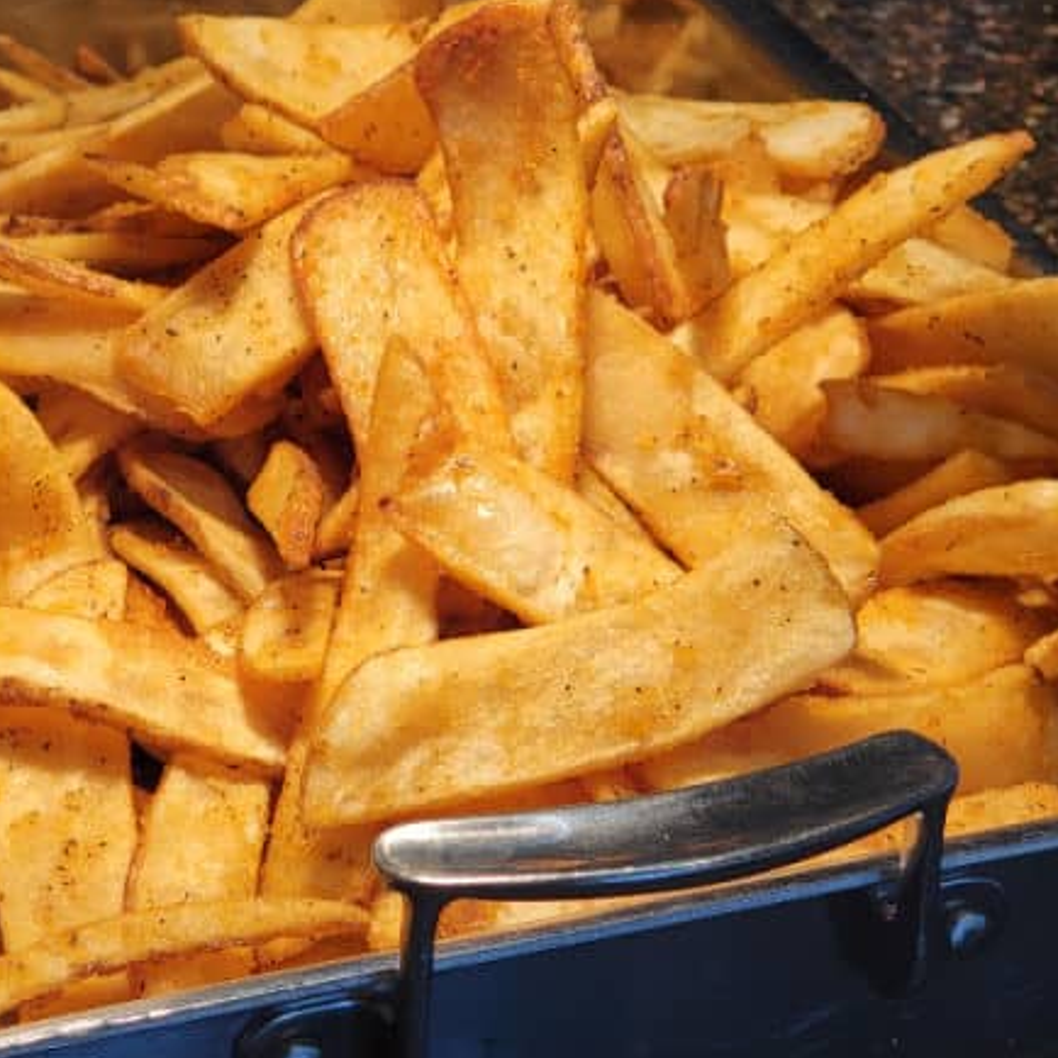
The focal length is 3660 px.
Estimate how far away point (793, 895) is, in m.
0.587
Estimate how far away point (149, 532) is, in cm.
72.2
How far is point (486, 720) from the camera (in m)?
0.614
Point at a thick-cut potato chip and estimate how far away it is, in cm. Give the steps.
Location: (578, 688)
Endpoints: (305, 776), (842, 600)
Apparent size = sqrt((842 - 305)^2 + (776 - 600)^2) = 565 px
Real size ≈ 9.5 cm
Depth = focal length * real size / apparent size = 3660 * 9.5 / 565 = 61.5 cm
